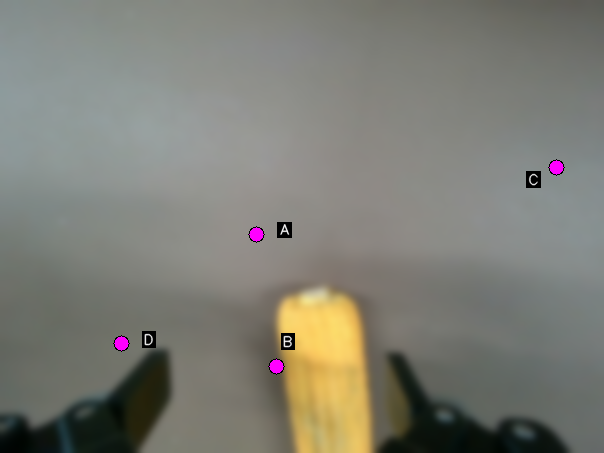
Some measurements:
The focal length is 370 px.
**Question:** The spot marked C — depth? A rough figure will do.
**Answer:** approximately 223 mm

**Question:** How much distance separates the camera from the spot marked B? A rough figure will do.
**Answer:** approximately 246 mm

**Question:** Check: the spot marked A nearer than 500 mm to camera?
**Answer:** yes

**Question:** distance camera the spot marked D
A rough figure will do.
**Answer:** approximately 254 mm

